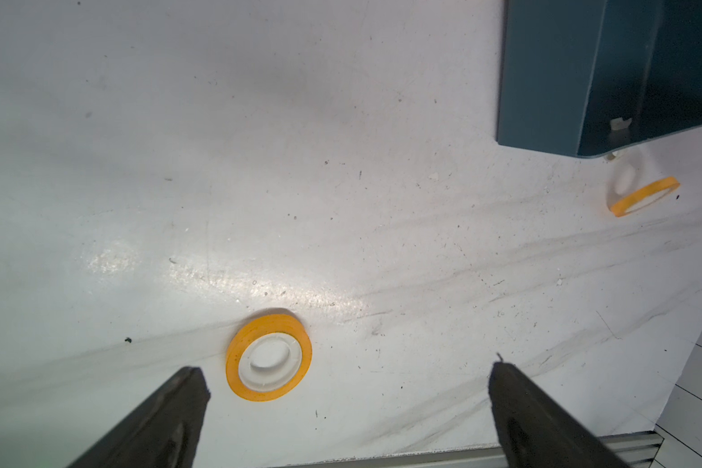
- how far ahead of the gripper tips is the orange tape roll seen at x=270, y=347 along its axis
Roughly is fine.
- About 8 cm
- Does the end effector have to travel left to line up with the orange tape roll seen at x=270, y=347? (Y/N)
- Y
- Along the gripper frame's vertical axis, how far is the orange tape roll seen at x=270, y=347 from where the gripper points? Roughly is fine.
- 8 cm down
